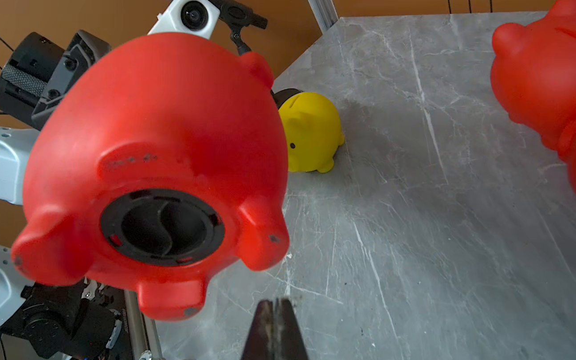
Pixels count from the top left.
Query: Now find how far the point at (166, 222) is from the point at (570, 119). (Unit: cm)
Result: A straight line from the point at (570, 119) to the point at (166, 222) would be 35.2 centimeters long.
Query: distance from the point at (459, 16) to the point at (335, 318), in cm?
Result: A straight line from the point at (459, 16) to the point at (335, 318) would be 52.7 centimeters long.
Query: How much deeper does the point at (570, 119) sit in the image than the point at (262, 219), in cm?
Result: The distance from the camera to the point at (570, 119) minus the distance to the point at (262, 219) comes out to 17.4 centimeters.
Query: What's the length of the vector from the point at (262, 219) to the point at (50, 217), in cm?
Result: The straight-line distance between the point at (262, 219) and the point at (50, 217) is 6.8 centimeters.
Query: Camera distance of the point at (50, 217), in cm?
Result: From the lens, the point at (50, 217) is about 9.5 centimeters away.
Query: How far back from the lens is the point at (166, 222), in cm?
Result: Seen from the camera, the point at (166, 222) lies at a depth of 11.1 centimeters.
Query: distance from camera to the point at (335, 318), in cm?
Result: The point at (335, 318) is at a depth of 32.6 centimeters.
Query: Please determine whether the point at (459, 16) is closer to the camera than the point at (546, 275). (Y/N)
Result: N
